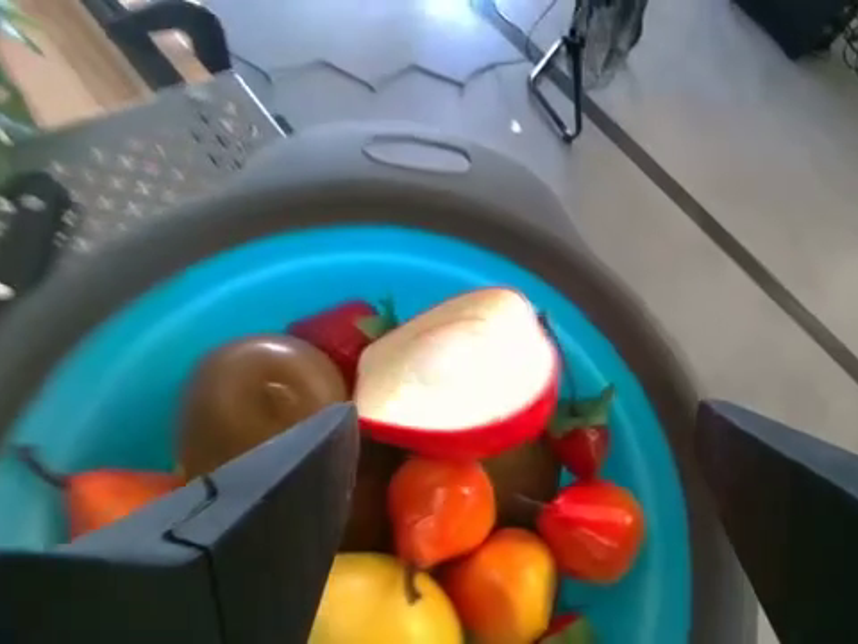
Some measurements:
1. Which vertical direction in the image takes the gripper toward the small red fruit located at [588, 521], down or up?
Down.
2. If the gripper has to get away from the strawberry located at [581, 437], which way should it move vertically in the image, down or up?
Up.
3. Which side of the small red fruit located at [588, 521] are the gripper jaws on in the image, right or left?
Left.
4. Going sideways, which direction moves the gripper away from the strawberry located at [581, 437]: right or left?
Left.
